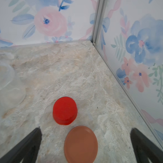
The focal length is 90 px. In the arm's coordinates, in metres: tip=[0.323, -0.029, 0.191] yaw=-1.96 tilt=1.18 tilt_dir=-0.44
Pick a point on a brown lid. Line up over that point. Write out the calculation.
Brown lid: at (80, 143)
Going straight down, the gripper lands at: (78, 151)
Error right in the picture ≈ 0.006 m
Error up in the picture ≈ 0.015 m
Picture right, in the arm's axes = (cos(yaw), sin(yaw)) = (cos(-1.96), sin(-1.96)) = (-0.379, -0.925)
Picture up, in the arm's axes = (-sin(yaw), cos(yaw)) = (0.925, -0.379)
Move = error right · picture right + error up · picture up = 0.006 · (-0.379, -0.925) + 0.015 · (0.925, -0.379) = (0.012, -0.011) m
Target = tip + move = (0.323, -0.029) + (0.012, -0.011) = (0.335, -0.040) m
Distance to move = √(0.012² + (-0.011)²) = 0.016 m
Lined up to begin with (within 0.02 m)? 0.016 < 0.02, so yes
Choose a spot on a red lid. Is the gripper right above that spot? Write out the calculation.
Red lid: at (64, 110)
Going straight down, the gripper lands at: (78, 151)
Error right in the picture ≈ -0.043 m
Error up in the picture ≈ 0.084 m
Picture right, in the arm's axes = (cos(yaw), sin(yaw)) = (cos(-1.96), sin(-1.96)) = (-0.379, -0.925)
Picture up, in the arm's axes = (-sin(yaw), cos(yaw)) = (0.925, -0.379)
Move = error right · picture right + error up · picture up = -0.043 · (-0.379, -0.925) + 0.084 · (0.925, -0.379) = (0.094, 0.008) m
Target = tip + move = (0.323, -0.029) + (0.094, 0.008) = (0.417, -0.021) m
Distance to move = √(0.094² + 0.008²) = 0.094 m
Lined up (within 0.02 m)? 0.094 ≥ 0.02, so no
